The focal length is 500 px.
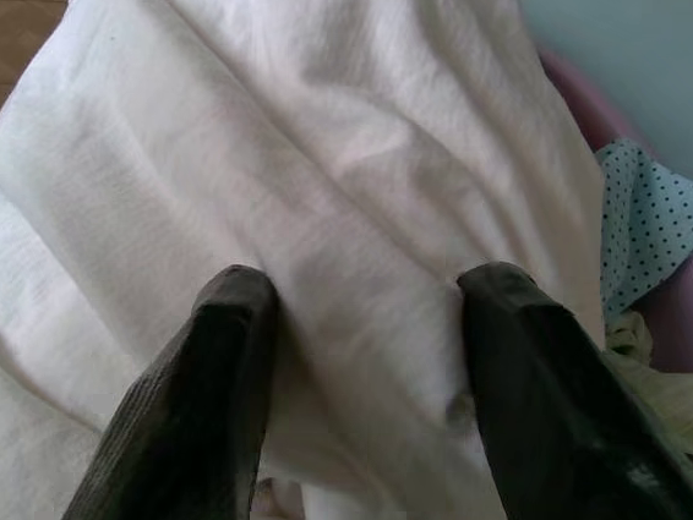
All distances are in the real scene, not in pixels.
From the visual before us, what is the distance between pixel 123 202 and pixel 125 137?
1.7 cm

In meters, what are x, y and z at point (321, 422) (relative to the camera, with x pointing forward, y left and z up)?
(0.091, 0.005, -0.030)

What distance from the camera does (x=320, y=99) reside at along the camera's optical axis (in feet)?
0.376

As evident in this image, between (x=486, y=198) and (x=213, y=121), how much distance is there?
6.5 centimetres

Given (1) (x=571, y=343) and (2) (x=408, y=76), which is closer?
(1) (x=571, y=343)

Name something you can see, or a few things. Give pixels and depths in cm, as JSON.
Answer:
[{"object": "white cloth", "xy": [305, 147], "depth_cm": 11.0}, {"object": "blue dotted cloth", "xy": [659, 220], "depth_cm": 28.3}]

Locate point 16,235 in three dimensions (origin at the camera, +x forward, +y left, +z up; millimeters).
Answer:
(124, 86, 6)

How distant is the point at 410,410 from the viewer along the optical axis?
0.086m

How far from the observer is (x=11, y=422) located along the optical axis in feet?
0.350

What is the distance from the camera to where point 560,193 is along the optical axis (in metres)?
0.136

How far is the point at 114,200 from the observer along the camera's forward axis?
0.364 feet

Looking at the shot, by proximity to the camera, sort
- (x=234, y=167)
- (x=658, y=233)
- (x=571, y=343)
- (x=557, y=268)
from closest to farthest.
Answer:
1. (x=571, y=343)
2. (x=234, y=167)
3. (x=557, y=268)
4. (x=658, y=233)

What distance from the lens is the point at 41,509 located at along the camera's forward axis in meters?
0.100

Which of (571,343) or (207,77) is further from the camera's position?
(207,77)

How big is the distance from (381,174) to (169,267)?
0.051 metres

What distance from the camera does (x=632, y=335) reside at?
0.961ft

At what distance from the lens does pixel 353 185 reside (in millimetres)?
108

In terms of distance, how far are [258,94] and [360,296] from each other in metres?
0.058
